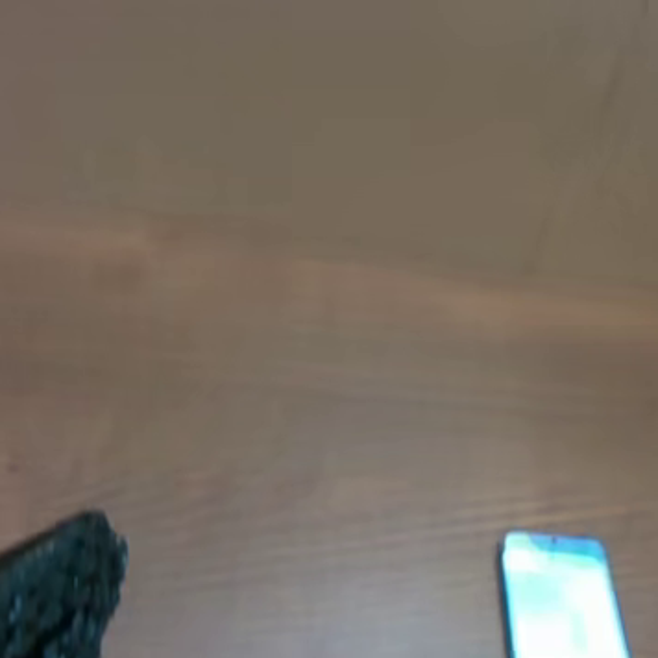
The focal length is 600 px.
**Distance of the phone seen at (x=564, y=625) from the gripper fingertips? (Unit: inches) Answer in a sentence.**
From the end effector fingertips to the phone seen at (x=564, y=625) it is 13.1 in.

